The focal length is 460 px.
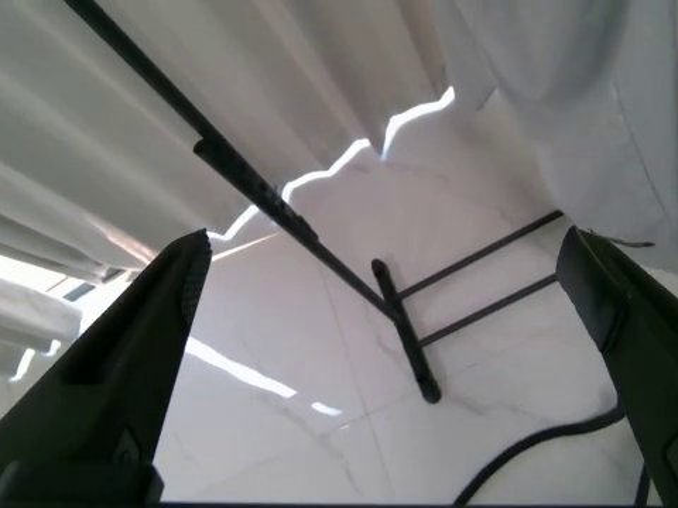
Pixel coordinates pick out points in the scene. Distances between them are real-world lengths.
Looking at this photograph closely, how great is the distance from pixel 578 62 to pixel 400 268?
0.800 metres

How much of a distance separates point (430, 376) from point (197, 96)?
92.9 centimetres

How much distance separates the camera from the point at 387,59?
1.285m

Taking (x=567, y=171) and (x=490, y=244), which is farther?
(x=490, y=244)

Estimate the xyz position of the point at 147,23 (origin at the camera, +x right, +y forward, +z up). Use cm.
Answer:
(-43.3, 104.2, 52.5)

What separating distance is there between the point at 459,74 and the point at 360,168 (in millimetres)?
690

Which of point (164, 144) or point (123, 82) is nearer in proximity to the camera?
point (123, 82)

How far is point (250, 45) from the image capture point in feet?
3.761

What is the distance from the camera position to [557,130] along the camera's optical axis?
0.632m

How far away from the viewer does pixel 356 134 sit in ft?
4.715

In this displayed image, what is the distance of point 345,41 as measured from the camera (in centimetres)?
120.2

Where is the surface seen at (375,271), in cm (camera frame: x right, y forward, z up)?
(10.0, 124.5, -4.9)

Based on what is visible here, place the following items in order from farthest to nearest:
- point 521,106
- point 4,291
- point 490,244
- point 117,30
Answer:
point 4,291 → point 490,244 → point 521,106 → point 117,30

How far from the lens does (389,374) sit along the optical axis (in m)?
1.124

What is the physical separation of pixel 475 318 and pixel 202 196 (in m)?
0.907

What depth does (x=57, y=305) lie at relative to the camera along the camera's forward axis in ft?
5.474

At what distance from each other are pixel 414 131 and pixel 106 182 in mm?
931

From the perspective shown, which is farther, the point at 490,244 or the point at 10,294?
the point at 10,294

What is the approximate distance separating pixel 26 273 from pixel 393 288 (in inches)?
49.31

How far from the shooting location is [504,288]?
3.578 feet

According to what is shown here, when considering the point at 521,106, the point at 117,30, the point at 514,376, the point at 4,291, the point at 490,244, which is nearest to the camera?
the point at 117,30

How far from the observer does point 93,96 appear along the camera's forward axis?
1.118 meters

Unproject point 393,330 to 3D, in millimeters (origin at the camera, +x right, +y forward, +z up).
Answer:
(141, 1174, -198)
